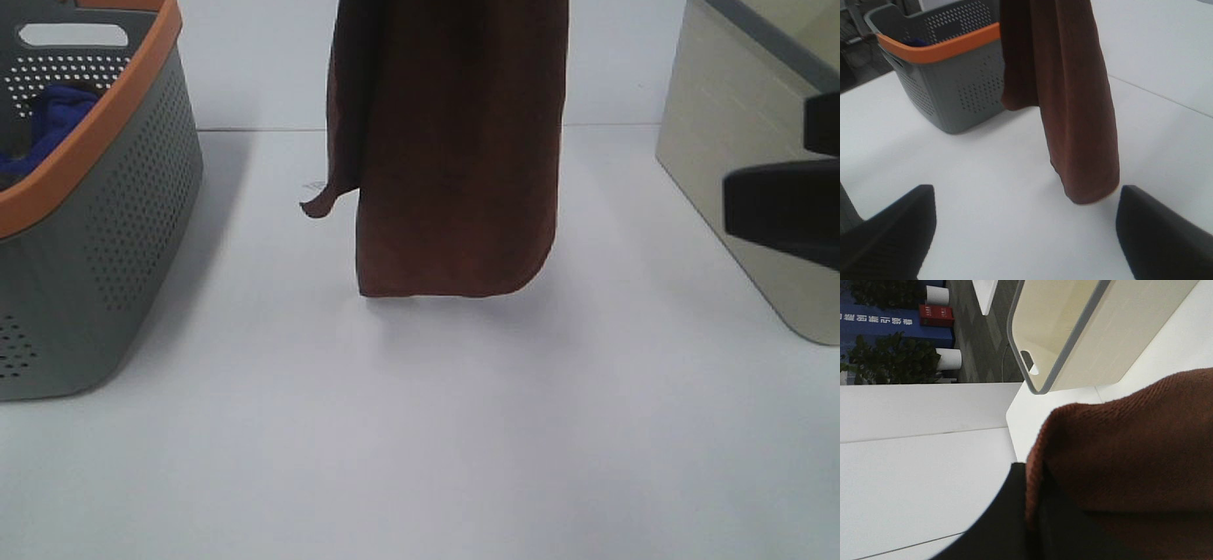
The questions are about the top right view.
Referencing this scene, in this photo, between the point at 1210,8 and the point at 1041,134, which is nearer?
the point at 1041,134

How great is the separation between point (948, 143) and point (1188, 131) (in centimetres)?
39.3

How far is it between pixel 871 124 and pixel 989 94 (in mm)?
231

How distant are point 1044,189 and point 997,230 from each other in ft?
0.288

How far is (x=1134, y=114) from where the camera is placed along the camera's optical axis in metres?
0.507

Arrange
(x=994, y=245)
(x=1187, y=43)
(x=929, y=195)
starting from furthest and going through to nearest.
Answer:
(x=1187, y=43) > (x=994, y=245) > (x=929, y=195)

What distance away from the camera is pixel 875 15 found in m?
0.493

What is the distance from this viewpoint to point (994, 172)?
449mm

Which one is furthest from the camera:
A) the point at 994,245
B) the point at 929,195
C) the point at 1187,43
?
the point at 1187,43

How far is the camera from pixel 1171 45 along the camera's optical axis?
2.097 feet

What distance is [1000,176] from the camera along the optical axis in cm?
44.3

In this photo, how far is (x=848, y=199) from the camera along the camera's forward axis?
434mm

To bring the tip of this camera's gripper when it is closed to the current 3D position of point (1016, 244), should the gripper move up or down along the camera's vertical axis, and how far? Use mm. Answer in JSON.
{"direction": "down", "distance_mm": 116}

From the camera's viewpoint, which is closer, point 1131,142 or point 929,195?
point 929,195

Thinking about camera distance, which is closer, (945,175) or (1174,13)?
(945,175)

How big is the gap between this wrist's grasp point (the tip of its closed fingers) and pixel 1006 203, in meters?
0.303

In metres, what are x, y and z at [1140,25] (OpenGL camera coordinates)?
(0.273, 0.249, -0.701)

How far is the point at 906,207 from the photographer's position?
0.311 ft

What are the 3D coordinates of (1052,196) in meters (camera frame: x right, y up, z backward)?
(0.036, -0.095, -0.416)

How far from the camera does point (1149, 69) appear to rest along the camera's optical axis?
1.935ft

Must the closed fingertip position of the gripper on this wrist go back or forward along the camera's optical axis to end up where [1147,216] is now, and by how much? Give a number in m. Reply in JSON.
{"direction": "back", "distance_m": 0.024}

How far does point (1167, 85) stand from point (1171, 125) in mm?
103

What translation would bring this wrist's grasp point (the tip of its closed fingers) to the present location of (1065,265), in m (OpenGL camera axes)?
(0.047, -0.132, -0.234)

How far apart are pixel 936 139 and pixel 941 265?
0.687 ft

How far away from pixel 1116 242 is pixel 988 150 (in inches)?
9.15

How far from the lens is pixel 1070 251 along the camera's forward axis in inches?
14.39

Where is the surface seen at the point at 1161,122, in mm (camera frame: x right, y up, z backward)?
(225, 12, -490)
